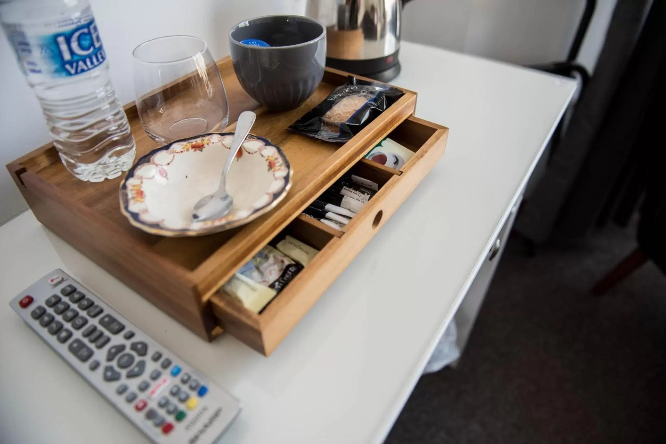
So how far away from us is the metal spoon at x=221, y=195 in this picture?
The metal spoon at x=221, y=195 has a depth from the camera of 462 mm.
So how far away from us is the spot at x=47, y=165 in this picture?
The spot at x=47, y=165 has a depth from the camera of 511 mm.
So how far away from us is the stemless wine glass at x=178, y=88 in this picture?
The stemless wine glass at x=178, y=88 has a depth from the camera of 517 mm.
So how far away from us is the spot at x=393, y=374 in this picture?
The spot at x=393, y=374 has a depth from the camera of 427 mm.
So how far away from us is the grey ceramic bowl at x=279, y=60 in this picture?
The grey ceramic bowl at x=279, y=60 has a depth from the camera of 532 mm.
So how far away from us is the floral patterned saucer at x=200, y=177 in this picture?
The floral patterned saucer at x=200, y=177 has a depth from the camera of 487 mm.
